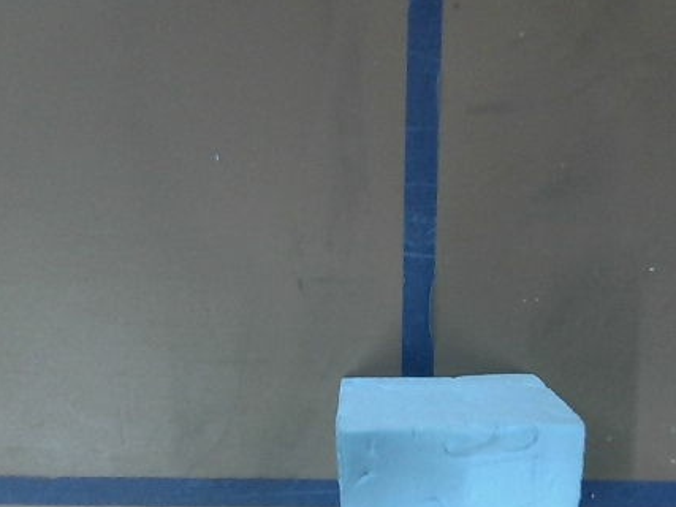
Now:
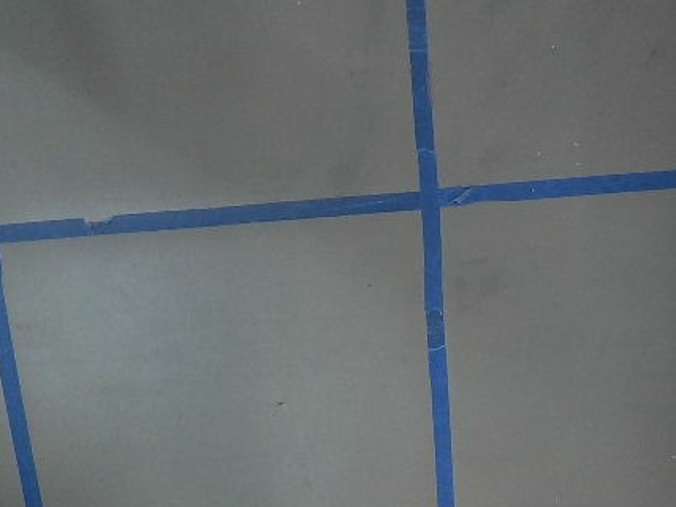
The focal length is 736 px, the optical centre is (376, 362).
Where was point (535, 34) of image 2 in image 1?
[624, 246]
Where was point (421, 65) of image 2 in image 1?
[423, 280]
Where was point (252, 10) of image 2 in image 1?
[136, 163]
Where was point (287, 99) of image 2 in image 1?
[187, 314]
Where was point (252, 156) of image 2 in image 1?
[122, 400]
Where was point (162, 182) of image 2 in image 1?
out of view
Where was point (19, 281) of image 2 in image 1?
out of view
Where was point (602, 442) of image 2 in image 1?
out of view
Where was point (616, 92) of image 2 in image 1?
out of view
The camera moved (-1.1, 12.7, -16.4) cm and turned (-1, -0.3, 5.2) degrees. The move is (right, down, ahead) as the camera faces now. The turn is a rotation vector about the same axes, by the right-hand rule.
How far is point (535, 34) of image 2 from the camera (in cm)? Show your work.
Same point in image 1: (624, 246)
Lens distortion: small
Corrected for the turn = (624, 246) rotated by (1, 0.3, -5.2) degrees = (617, 210)
Disparity in y = 210 - 34 = 176 px
Pixels from centre = 210 - 362 = -152 px
Depth = (focal length * move down - pixels from centre * move ahead) / disparity = (736 * 12.7 - (-152) * (-16.4)) / 176 = (9347.2 - 2492.8) / 176 = 6854.4 / 176 = 38.9 cm
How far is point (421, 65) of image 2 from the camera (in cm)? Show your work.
Same point in image 1: (423, 280)
Lens distortion: small
Corrected for the turn = (423, 280) rotated by (1, 0.3, -5.2) degrees = (419, 263)
Disparity in y = 263 - 65 = 198 px
Pixels from centre = 263 - 362 = -99 px
Depth = (focal length * move down - pixels from centre * move ahead) / disparity = (736 * 12.7 - (-99) * (-16.4)) / 198 = (9347.2 - 1623.6) / 198 = 7723.6 / 198 = 39.0 cm
